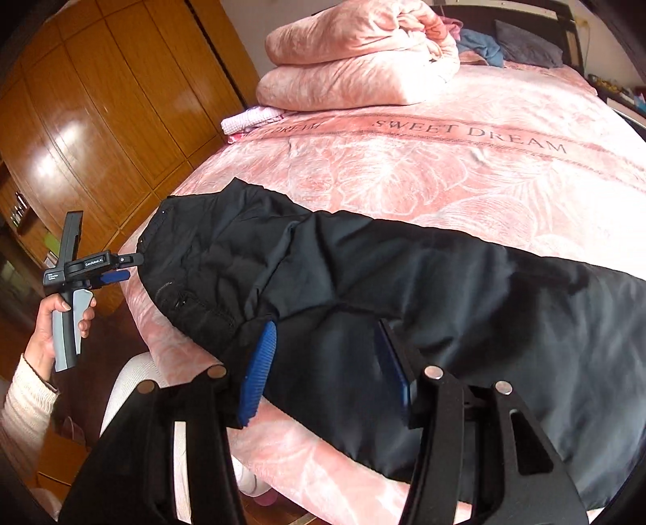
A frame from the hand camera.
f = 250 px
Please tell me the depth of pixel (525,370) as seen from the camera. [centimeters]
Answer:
About 11.1 centimeters.
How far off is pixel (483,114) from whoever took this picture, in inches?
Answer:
About 15.3 inches.
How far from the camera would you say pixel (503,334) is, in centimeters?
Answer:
About 13.4 centimeters.
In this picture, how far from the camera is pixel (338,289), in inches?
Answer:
About 8.5 inches.
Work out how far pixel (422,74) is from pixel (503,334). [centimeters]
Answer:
About 73.3 centimeters.
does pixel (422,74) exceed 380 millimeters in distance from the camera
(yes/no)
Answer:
Yes.
